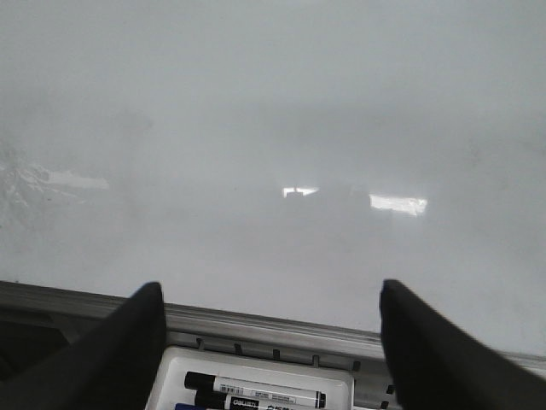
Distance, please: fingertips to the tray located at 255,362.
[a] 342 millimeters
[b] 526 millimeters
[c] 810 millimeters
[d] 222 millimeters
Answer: [a] 342 millimeters
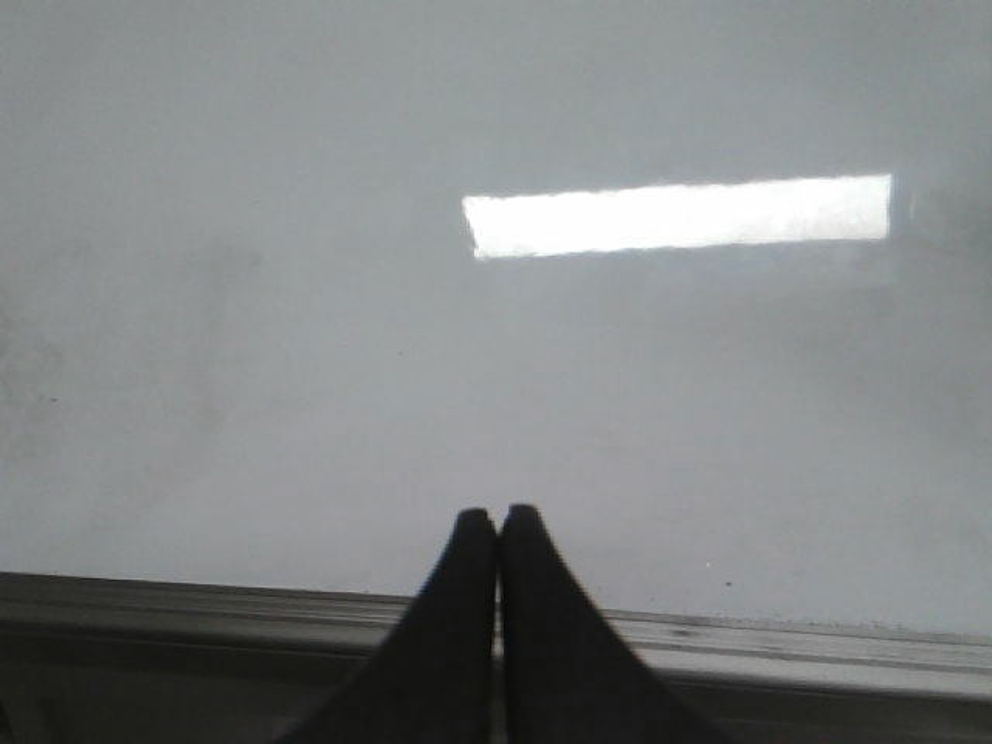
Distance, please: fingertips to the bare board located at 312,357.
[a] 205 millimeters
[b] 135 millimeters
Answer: [a] 205 millimeters
